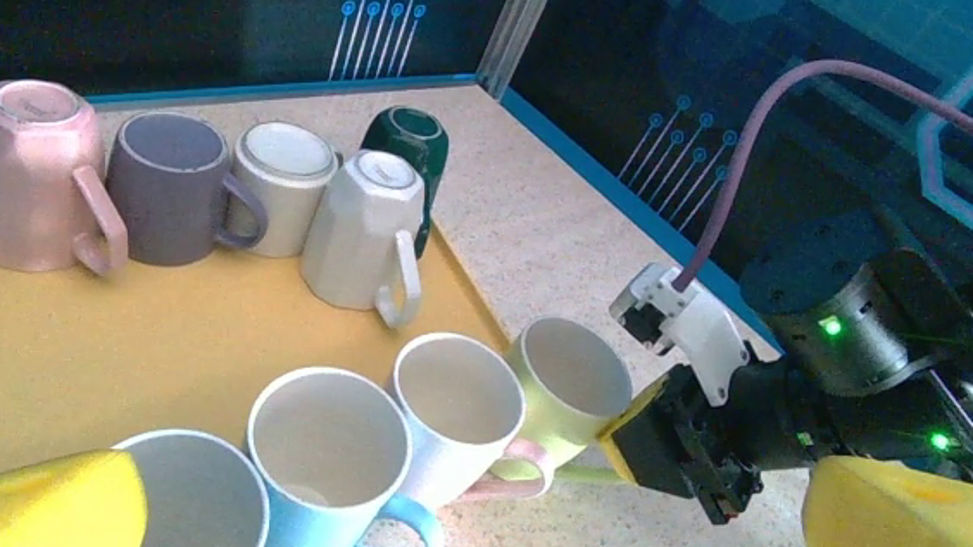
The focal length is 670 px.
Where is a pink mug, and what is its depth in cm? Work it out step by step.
Location: (42, 214)
Endpoints: (46, 81), (46, 270)
Size in pixels = 270 − 81 = 189 px
Physical size ≈ 12.7 cm
Distance = focal length × physical size / size in pixels = 670 × 12.7 / 189 = 45.0 cm
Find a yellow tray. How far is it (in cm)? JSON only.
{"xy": [69, 361], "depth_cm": 41.8}
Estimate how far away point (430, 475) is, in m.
0.379
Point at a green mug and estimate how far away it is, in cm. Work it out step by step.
Location: (575, 378)
Endpoints: (561, 478), (573, 321)
Size in pixels = √((573 − 561)² + (478 − 321)²) = 157 px
Physical size ≈ 11.4 cm
Distance = focal length × physical size / size in pixels = 670 × 11.4 / 157 = 48.6 cm
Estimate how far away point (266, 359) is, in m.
0.475
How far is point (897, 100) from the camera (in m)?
0.670
